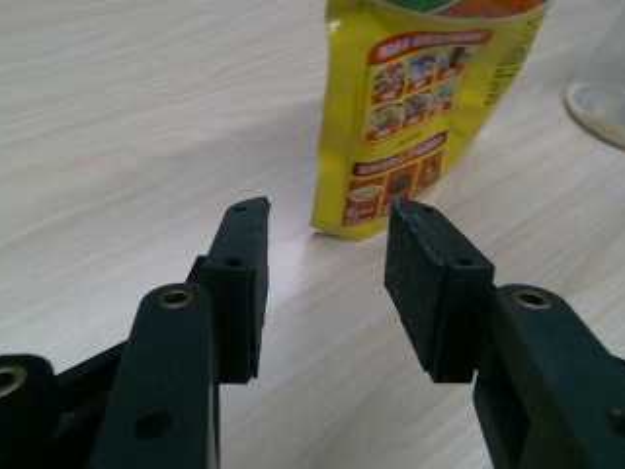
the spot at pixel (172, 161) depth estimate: 22.4 cm.
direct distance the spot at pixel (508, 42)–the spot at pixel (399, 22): 5.4 cm.
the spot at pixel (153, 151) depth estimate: 22.7 cm.
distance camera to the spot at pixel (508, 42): 16.0 cm.
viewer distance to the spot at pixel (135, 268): 18.3 cm.
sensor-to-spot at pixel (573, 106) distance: 29.8 cm.
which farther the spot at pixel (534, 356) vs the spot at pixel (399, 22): The spot at pixel (399, 22).
